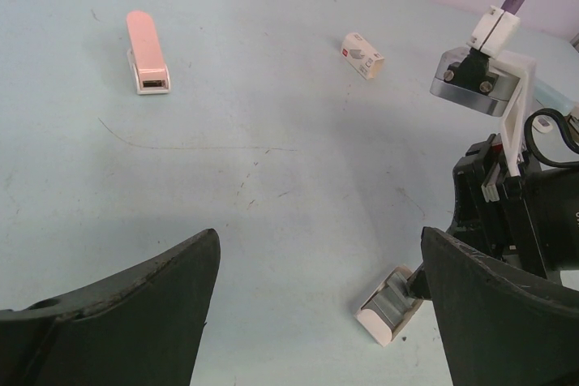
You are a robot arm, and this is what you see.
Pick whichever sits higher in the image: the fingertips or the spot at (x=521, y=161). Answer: The spot at (x=521, y=161).
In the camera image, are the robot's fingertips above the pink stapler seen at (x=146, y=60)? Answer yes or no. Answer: No.
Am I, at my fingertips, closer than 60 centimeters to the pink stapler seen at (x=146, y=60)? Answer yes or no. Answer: Yes.
